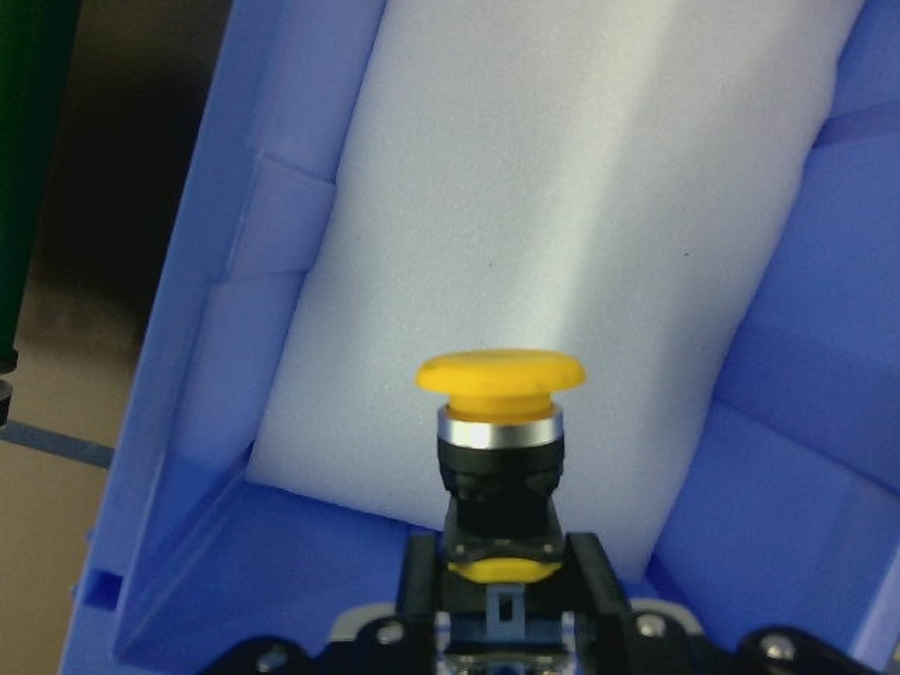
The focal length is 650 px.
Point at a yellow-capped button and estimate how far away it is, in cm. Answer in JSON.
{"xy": [492, 386], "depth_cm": 14.2}
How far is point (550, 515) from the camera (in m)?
0.15
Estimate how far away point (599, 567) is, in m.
0.14
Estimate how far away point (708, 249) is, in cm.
26.1
